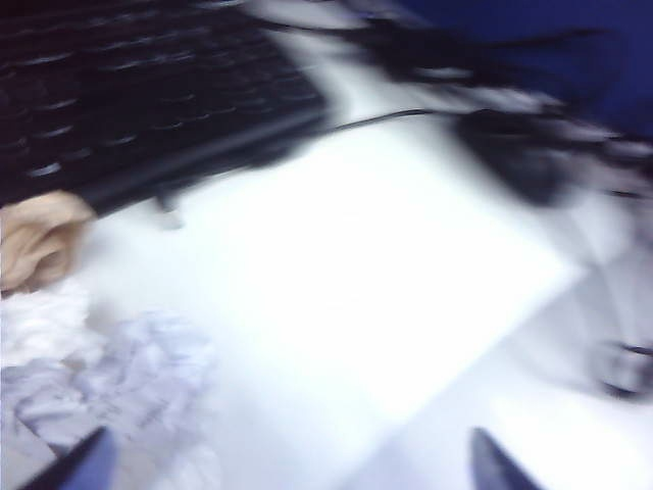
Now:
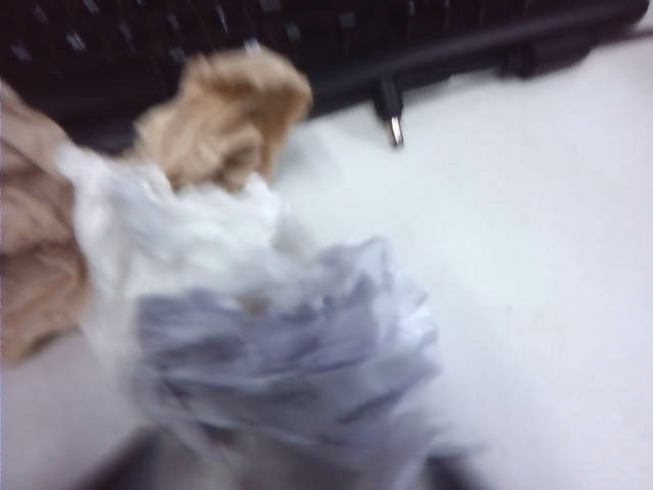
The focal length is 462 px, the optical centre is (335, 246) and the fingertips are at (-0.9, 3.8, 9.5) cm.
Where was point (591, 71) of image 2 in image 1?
[309, 157]
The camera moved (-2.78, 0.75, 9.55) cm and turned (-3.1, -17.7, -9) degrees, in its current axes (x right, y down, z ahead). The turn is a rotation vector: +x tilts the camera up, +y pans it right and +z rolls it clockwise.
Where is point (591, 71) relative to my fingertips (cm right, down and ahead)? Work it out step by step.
Same point in image 1: (309, 157)
Lens distortion: small
Corrected for the turn = (309, 157) rotated by (3.1, 17.7, 9) degrees = (472, 135)
Parallax in x = 472 - 591 = -119 px
Pixels from centre = 472 - 335 = 137 px
Depth = (focal length * move right - pixels from centre * move ahead) / parallax = (462 * (-2.78) - 137 * 9.55) / (-119) = (-1284.36 - 1308.35) / (-119) = -2592.71 / (-119) = 21.8 cm
Right of the camera = (x - centre x) * depth / focal length = (591 - 335) * 21.8 / 462 = 12.1 cm
Down from the camera = (y - centre y) * depth / focal length = (71 - 246) * 21.8 / 462 = -8.3 cm
Offset = (right, down, depth) - fingertips = (12.1, -8.3, 21.8) - (-0.9, 3.8, 9.5) = (13.0, -12.1, 12.3) cm
If I closed now, would that point be between the fingertips? no
